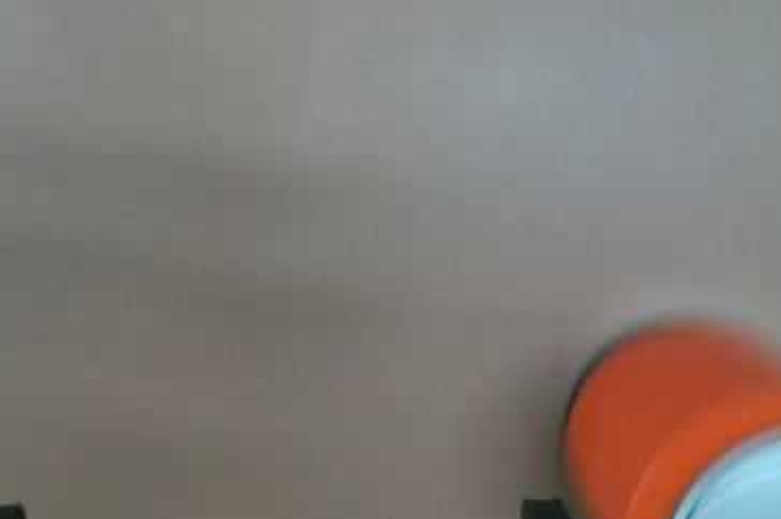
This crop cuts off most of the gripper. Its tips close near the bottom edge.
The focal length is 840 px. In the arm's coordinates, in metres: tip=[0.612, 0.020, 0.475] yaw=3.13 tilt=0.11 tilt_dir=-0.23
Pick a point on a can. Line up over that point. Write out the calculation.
Can: at (747, 491)
Going straight down, the gripper lands at: (381, 230)
Offset right in the picture ≈ 0.194 m
Offset up in the picture ≈ -0.112 m
Picture right, in the arm's axes = (cos(yaw), sin(yaw)) = (cos(3.13), sin(3.13)) = (-1.000, 0.012)
Picture up, in the arm's axes = (-sin(yaw), cos(yaw)) = (-0.012, -1.000)
Move = offset right × picture right + offset up × picture up = 0.194 × (-1.000, 0.012) + (-0.112) × (-0.012, -1.000) = (-0.193, 0.114) m
Goal = tip + move = (0.612, 0.020) + (-0.193, 0.114) = (0.419, 0.134) m
Length of the move = √((-0.193)² + 0.114²) = 0.224 m
Lined up before moving (within 0.02 m)? 0.224 ≥ 0.02, so no
